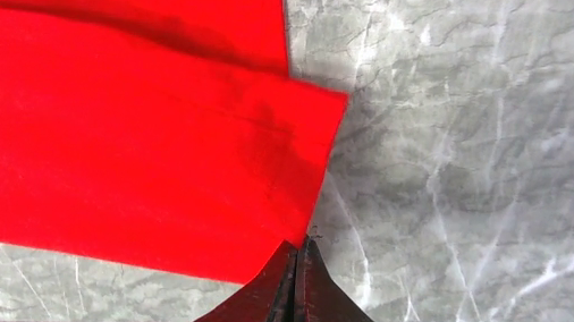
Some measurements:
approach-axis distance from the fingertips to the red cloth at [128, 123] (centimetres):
4.2
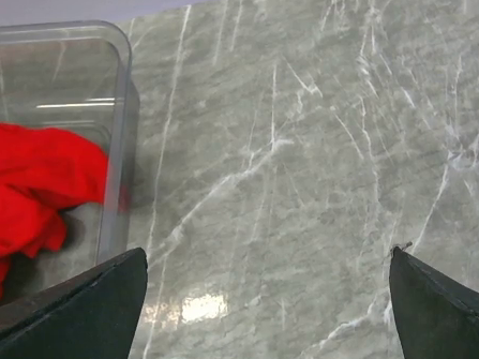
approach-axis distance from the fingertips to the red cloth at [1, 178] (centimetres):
20.6
